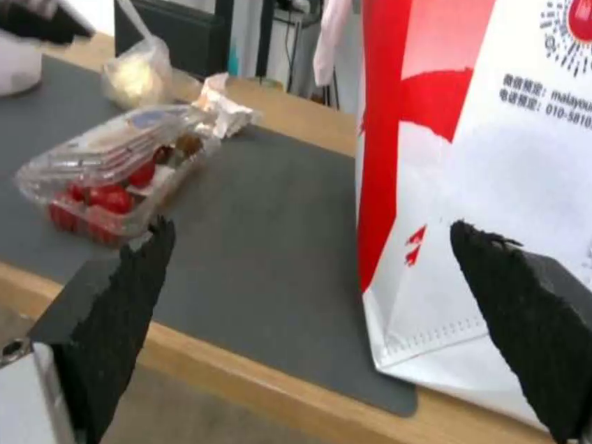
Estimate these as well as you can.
1. Compute the depth of the spot at (373, 253) in camera coordinates. I need it in centimeters.
25.5 cm
2. What's the distance from my viewpoint to the spot at (41, 28)? I need it in centimeters.
24.3 cm
3. So is the spot at (14, 230) further from the camera than 20 cm, would you say? Return a boolean.
True
4. Depth difference? the spot at (334, 181) vs. the spot at (202, 359). I need it in centimeters.
25.6 cm
